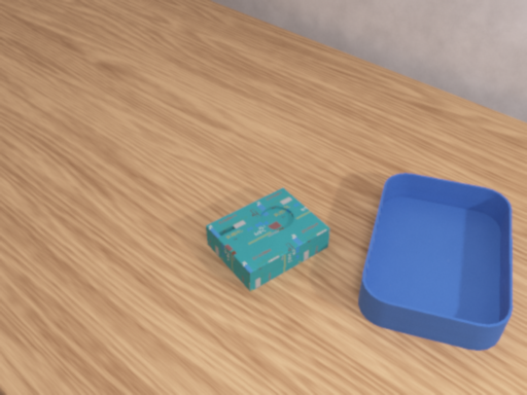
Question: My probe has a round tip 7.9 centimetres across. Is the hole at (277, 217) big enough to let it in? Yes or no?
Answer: no

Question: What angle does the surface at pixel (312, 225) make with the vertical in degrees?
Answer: 90

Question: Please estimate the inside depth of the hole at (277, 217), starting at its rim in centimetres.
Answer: 0.5

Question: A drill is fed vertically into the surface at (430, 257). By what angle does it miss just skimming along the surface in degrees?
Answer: 90

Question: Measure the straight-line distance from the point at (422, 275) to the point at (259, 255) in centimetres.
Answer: 19.5

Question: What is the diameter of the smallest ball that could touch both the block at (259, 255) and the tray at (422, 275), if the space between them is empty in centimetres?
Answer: 5.0

